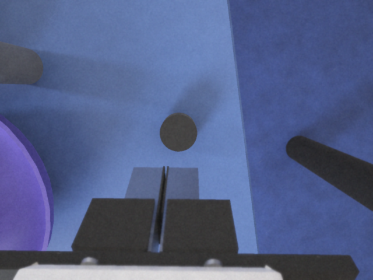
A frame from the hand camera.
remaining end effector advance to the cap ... 3.1 in
